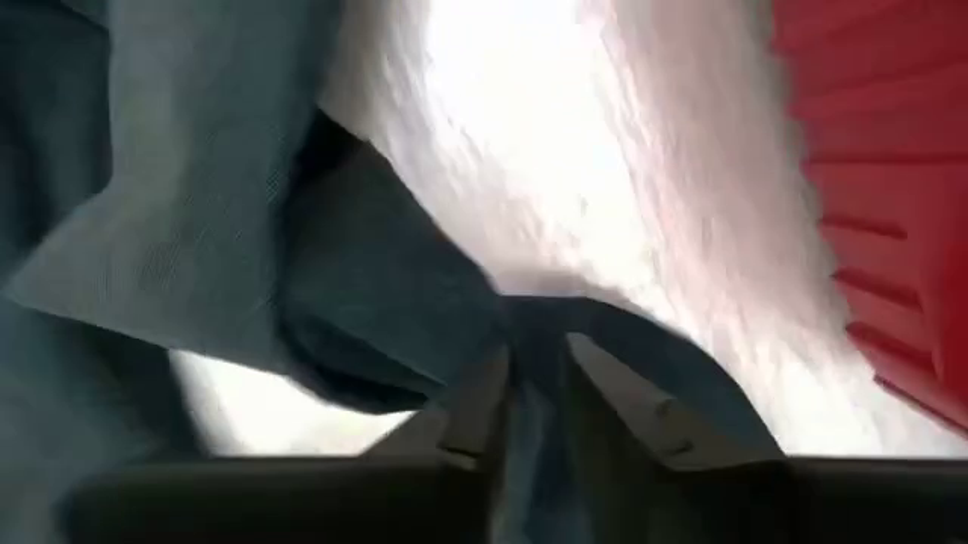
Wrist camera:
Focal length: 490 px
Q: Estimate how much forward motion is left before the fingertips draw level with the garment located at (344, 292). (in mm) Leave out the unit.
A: 122
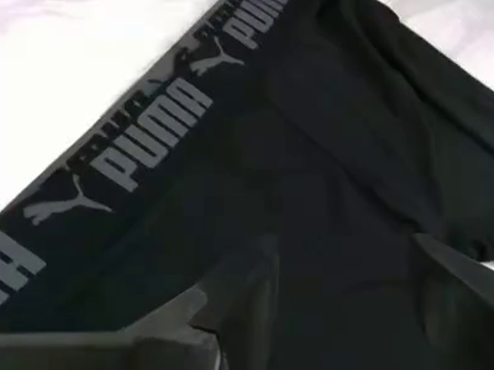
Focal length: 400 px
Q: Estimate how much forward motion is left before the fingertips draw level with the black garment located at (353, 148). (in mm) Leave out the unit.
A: 195
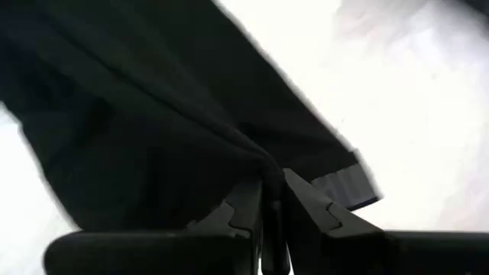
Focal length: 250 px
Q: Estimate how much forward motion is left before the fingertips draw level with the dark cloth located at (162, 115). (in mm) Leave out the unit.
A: 64
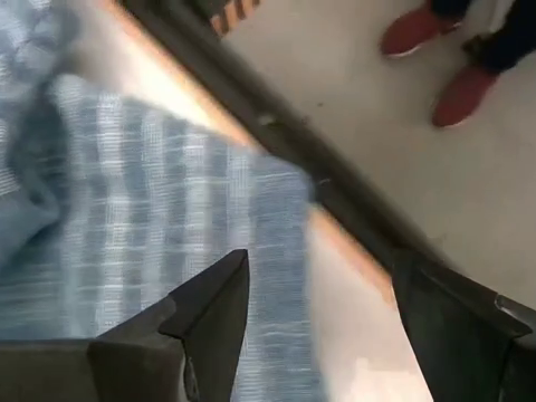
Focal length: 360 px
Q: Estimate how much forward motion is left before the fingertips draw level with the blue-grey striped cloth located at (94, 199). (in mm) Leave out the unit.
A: 41
